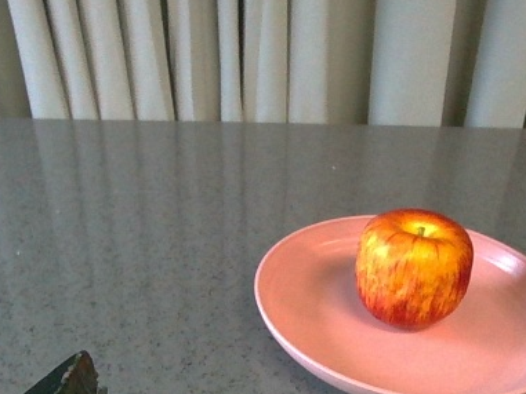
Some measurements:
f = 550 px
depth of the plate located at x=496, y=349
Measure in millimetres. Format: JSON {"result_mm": 327}
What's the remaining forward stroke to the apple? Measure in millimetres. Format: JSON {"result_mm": 182}
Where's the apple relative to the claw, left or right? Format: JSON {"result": "right"}
